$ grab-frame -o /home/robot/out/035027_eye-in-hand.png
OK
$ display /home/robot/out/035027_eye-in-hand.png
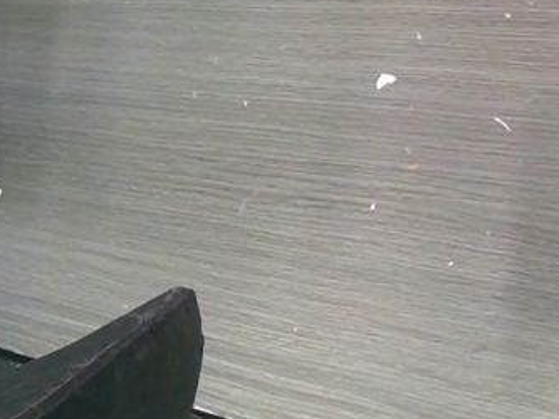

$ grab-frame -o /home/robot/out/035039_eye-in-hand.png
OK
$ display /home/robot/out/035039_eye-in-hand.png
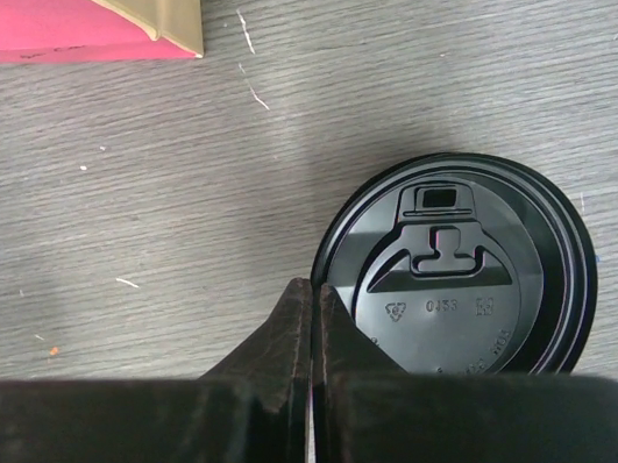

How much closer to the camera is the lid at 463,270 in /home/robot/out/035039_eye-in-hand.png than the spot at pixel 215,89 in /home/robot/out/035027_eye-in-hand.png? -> 254 millimeters
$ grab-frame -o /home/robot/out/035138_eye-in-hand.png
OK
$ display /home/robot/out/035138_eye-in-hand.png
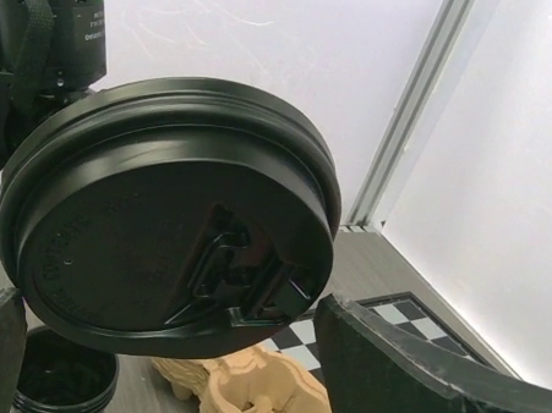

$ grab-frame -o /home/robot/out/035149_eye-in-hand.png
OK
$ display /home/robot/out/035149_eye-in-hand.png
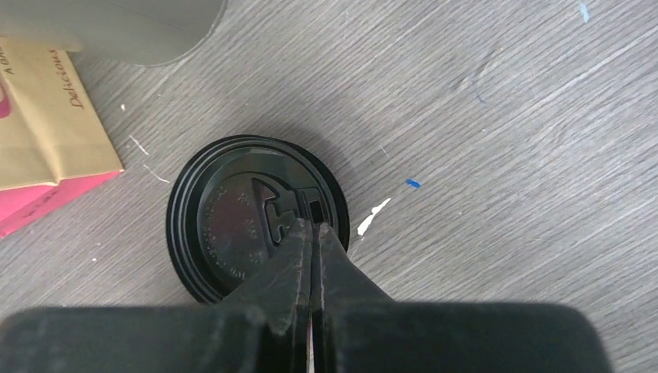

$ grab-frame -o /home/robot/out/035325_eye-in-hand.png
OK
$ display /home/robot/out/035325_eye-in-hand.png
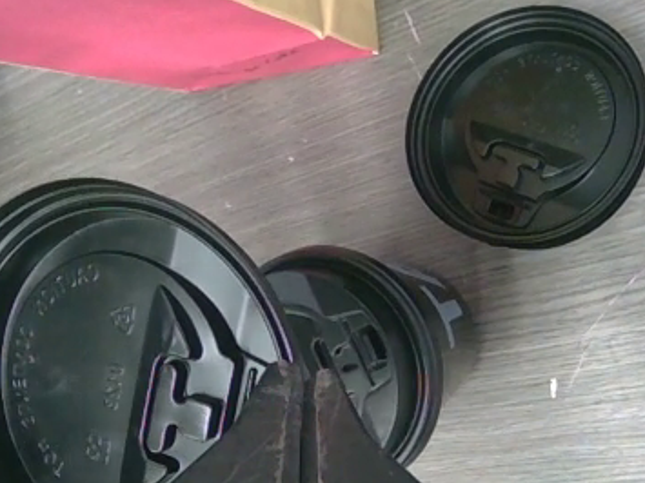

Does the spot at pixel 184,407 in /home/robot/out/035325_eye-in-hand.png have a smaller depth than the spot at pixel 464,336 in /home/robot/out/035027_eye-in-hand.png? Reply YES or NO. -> YES
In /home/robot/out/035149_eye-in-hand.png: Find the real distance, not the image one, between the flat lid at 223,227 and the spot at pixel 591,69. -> around 197 millimeters
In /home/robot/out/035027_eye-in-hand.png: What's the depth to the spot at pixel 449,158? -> around 341 millimeters
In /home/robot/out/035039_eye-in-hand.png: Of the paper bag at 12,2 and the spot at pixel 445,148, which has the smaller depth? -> the paper bag at 12,2
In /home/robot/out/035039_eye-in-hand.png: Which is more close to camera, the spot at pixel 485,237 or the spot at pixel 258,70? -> the spot at pixel 485,237
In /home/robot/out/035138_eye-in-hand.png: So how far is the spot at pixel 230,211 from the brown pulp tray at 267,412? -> around 421 millimeters
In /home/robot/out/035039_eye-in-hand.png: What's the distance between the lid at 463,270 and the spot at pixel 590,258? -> around 40 millimeters
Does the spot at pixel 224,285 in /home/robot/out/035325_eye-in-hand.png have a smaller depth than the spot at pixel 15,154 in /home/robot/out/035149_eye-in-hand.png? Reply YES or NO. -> YES
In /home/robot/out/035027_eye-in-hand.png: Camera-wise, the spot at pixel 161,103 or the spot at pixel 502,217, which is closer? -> the spot at pixel 502,217
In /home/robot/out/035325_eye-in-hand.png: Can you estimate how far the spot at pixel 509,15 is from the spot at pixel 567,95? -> around 39 millimeters
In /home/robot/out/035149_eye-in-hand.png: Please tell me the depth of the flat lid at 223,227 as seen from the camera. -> around 225 millimeters
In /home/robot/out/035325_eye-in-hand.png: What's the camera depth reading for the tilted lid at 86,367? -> around 174 millimeters
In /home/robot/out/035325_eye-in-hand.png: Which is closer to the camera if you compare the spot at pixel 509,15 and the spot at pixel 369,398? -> the spot at pixel 369,398
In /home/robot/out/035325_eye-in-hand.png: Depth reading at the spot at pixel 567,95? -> around 301 millimeters
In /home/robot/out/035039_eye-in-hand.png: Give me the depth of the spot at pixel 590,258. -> around 156 millimeters
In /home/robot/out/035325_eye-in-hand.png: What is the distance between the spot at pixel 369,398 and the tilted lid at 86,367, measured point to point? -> around 117 millimeters
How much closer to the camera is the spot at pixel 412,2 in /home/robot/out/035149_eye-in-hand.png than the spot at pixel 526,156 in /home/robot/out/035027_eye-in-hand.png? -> 102 millimeters
